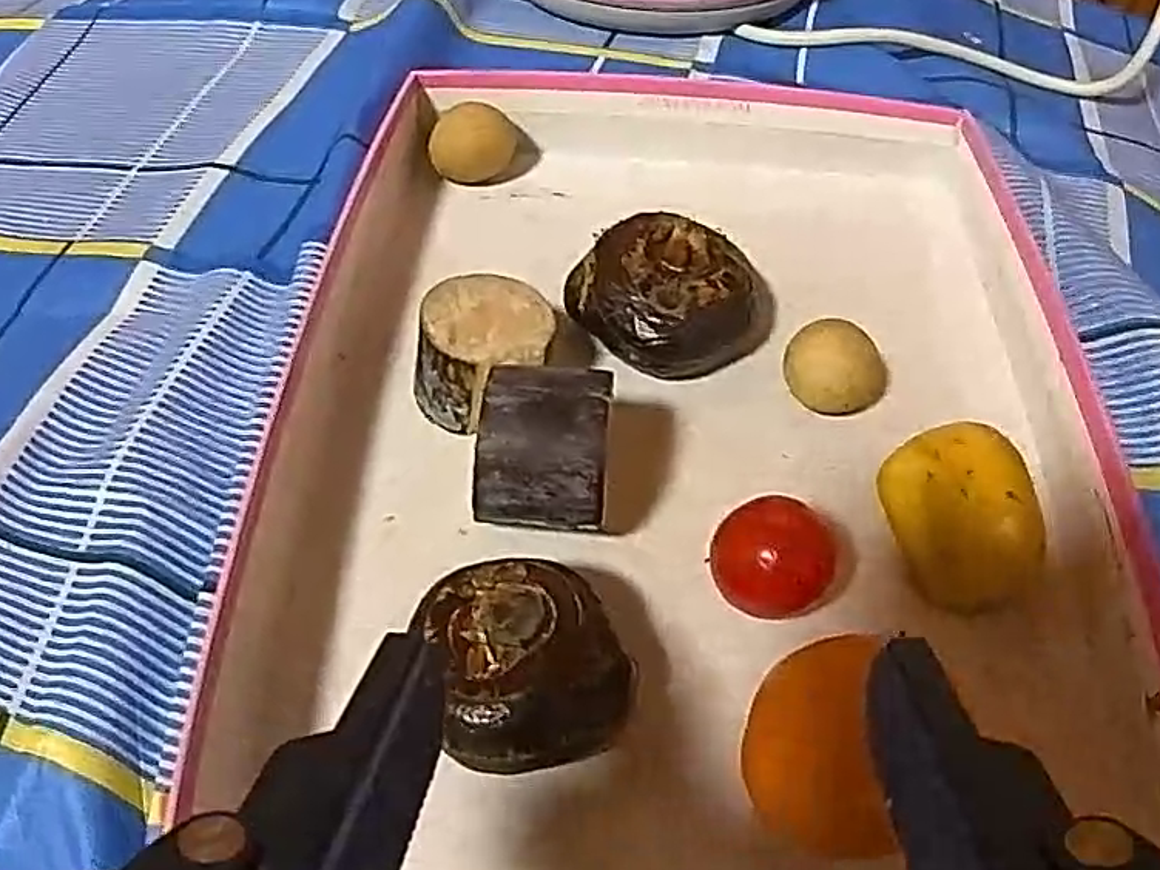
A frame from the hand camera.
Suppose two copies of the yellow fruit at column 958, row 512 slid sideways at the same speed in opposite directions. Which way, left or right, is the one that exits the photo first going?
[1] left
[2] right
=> [2] right
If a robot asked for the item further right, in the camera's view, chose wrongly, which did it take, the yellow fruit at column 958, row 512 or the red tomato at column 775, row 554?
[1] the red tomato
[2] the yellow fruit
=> [1] the red tomato
